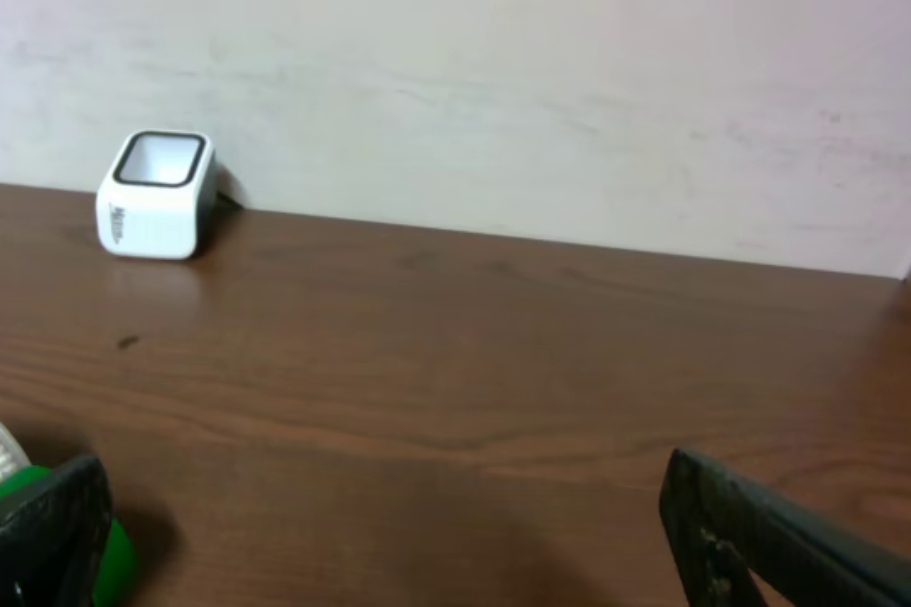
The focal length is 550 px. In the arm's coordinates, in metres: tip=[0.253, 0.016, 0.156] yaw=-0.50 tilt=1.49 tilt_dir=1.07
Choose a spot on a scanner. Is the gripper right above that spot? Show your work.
Scanner: at (157, 194)
Spot straight below the gripper: below the picture
Error right in the picture ≈ -0.190 m
Error up in the picture ≈ 0.396 m
Picture right, in the arm's axes = (cos(yaw), sin(yaw)) = (cos(-0.50), sin(-0.50)) = (0.878, -0.479)
Picture up, in the arm's axes = (-sin(yaw), cos(yaw)) = (0.479, 0.878)
Move = error right × picture right + error up × picture up = -0.190 × (0.878, -0.479) + 0.396 × (0.479, 0.878) = (0.023, 0.439) m
Target = tip + move = (0.253, 0.016) + (0.023, 0.439) = (0.276, 0.455) m
Length of the move = √(0.023² + 0.439²) = 0.440 m
Lined up (within 0.02 m)? 0.440 ≥ 0.02, so no
